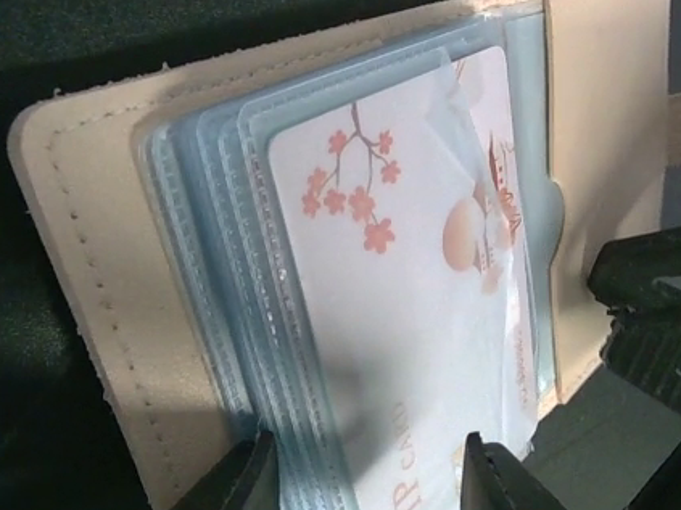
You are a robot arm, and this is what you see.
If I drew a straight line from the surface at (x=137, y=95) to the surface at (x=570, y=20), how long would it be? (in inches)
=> 3.7
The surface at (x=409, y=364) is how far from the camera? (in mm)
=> 105
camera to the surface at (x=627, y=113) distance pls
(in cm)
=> 15.8
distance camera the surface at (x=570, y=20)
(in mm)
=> 130
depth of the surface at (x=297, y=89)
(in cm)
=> 8.3
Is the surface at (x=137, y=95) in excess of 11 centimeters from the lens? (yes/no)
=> no
